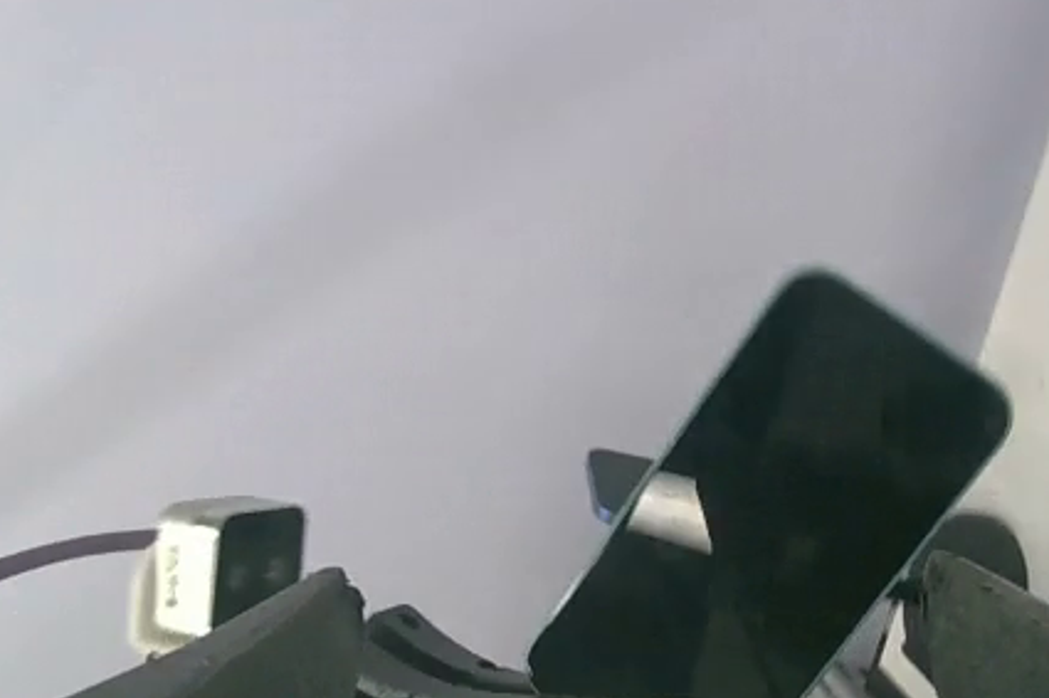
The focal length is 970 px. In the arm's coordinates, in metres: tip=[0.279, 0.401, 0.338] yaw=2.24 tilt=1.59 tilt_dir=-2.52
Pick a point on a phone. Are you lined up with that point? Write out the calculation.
Phone: pixel (808, 492)
Where the gripper would land, going straight down: right of the image
Offset right in the image: about -0.053 m
Offset up in the image: about 0.079 m
Image right, in the arm's axes = (cos(yaw), sin(yaw)) = (cos(2.24), sin(2.24)) = (-0.620, 0.784)
Image up, in the arm's axes = (-sin(yaw), cos(yaw)) = (-0.784, -0.620)
Move = offset right * image right + offset up * image up = -0.053 * (-0.620, 0.784) + 0.079 * (-0.784, -0.620) = (-0.029, -0.091) m
Target = tip + move = (0.279, 0.401) + (-0.029, -0.091) = (0.250, 0.310) m
Distance to move = sqrt((-0.029)^2 + (-0.091)^2) = 0.096 m
Lined up (within 0.02 m)? 0.096 >= 0.02, so no
